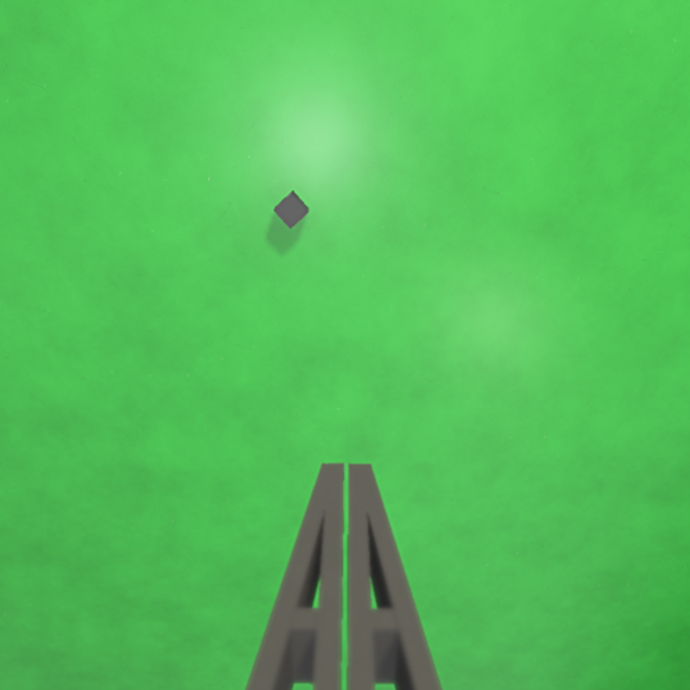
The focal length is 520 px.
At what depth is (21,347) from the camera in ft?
1.355

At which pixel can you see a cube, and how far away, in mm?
[292,210], 359 mm

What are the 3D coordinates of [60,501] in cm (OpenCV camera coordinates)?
(-25.8, 14.3, 47.5)

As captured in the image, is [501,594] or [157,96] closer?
[157,96]

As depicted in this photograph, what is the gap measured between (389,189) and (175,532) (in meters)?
0.366

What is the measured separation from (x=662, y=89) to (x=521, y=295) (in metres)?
0.162

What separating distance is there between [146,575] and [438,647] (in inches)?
12.69

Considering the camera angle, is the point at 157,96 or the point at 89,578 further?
the point at 89,578

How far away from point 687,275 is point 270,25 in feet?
1.157

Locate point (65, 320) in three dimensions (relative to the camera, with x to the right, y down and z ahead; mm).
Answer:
(-215, -19, 405)

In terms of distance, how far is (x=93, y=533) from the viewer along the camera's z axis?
1.611ft

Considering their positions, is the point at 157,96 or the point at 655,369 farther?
the point at 655,369

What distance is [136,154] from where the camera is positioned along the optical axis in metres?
0.358

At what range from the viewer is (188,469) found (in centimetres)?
46.5

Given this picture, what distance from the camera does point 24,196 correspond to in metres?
0.367

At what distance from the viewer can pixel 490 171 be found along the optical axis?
1.211 feet

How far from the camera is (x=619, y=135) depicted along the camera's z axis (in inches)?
14.24

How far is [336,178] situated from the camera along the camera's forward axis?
368mm
